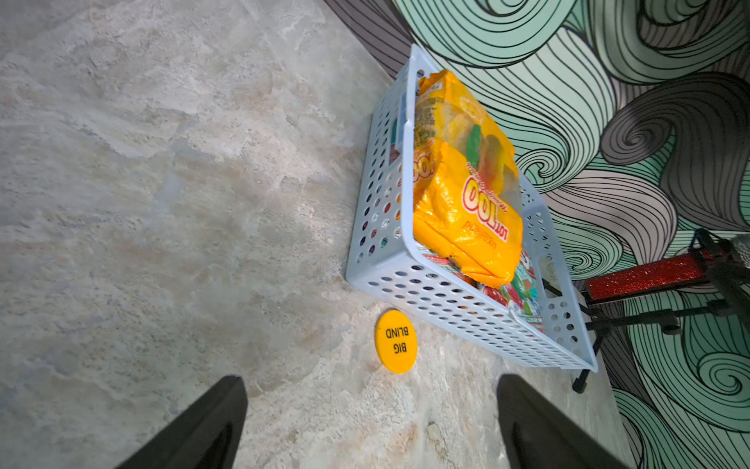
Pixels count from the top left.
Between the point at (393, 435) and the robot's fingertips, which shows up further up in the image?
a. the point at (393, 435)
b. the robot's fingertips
b
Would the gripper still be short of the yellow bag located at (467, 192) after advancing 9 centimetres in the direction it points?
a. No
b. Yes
b
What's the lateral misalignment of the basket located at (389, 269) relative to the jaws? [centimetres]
1.3 centimetres to the right.
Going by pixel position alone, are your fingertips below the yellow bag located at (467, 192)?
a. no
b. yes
b
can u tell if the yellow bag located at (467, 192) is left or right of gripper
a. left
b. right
b
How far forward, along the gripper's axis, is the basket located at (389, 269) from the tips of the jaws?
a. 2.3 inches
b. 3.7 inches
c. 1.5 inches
b
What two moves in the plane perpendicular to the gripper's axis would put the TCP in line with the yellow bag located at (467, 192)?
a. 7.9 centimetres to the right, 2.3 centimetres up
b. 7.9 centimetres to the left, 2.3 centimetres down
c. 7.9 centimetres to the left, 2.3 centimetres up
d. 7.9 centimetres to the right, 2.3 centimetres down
a
